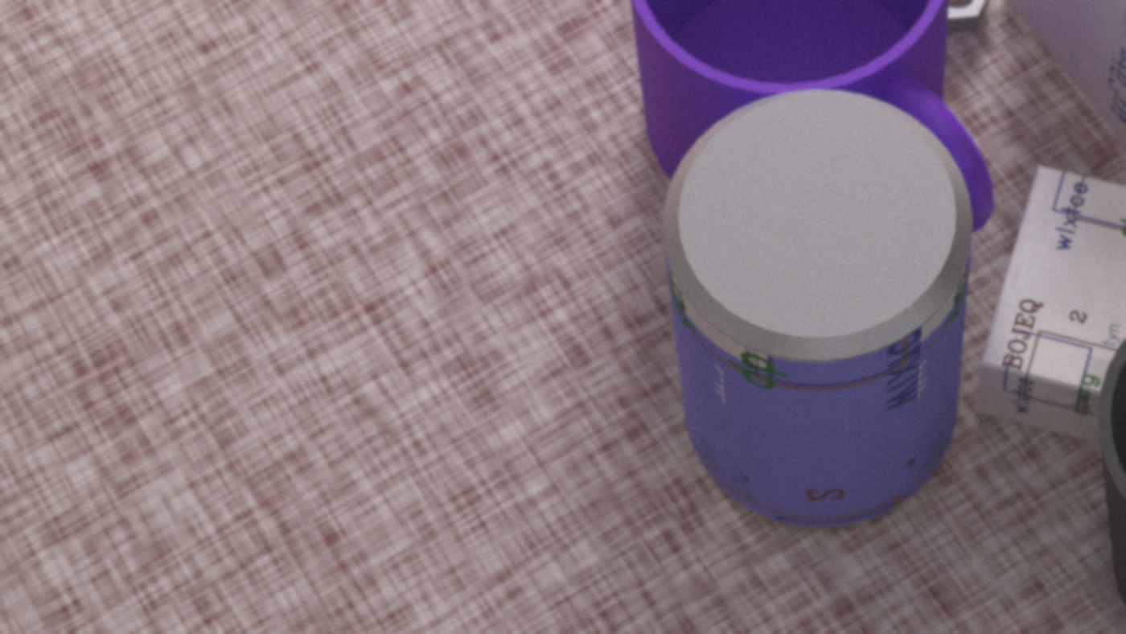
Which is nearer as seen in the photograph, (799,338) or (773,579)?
(799,338)

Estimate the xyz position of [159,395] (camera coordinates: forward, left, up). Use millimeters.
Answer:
(787, 113, -22)

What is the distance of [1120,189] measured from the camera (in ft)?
2.475

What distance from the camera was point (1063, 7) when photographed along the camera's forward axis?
30.88 inches

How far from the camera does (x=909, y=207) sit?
2.191 ft

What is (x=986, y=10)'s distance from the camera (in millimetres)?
819

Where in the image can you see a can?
(819, 304)

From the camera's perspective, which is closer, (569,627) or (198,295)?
(569,627)

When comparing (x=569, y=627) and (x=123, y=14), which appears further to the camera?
(x=123, y=14)

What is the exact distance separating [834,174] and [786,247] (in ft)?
0.075

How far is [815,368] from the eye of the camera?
2.165 feet

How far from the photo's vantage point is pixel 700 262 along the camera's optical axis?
66.6cm

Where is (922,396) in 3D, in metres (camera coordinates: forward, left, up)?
(0.695, -0.089, -0.020)

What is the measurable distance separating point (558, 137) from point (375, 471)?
0.115 meters

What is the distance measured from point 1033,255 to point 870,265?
0.101m

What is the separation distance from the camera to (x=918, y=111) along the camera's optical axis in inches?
28.68

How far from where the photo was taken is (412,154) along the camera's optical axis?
0.815m

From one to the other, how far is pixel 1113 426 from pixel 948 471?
0.091 metres
